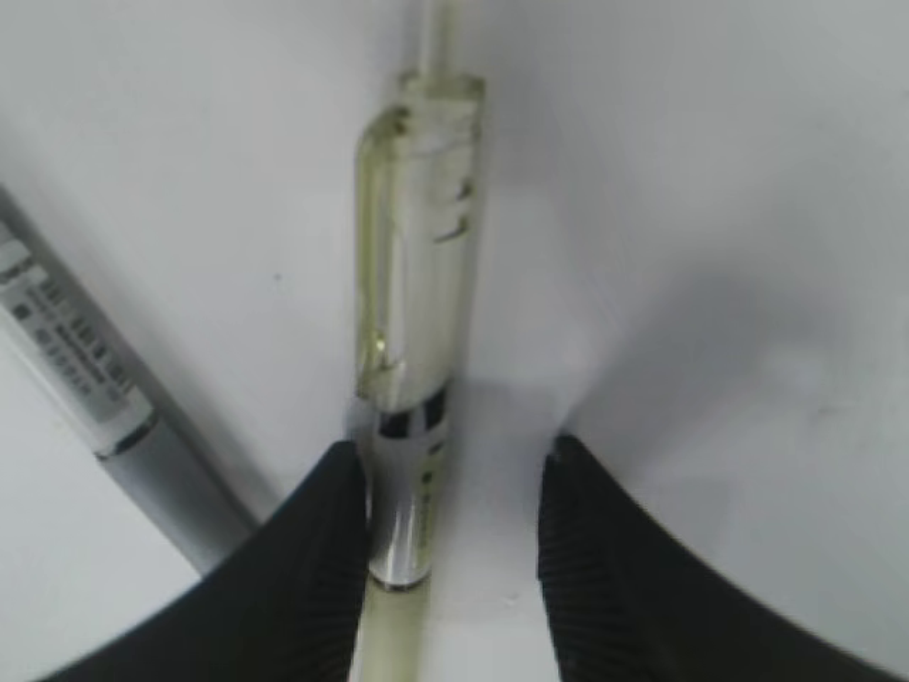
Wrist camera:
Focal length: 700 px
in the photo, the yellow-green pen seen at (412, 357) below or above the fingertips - above
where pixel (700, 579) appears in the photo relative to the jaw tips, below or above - below
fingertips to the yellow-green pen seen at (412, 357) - left: 1 centimeter, then up: 3 centimeters, then back: 1 centimeter
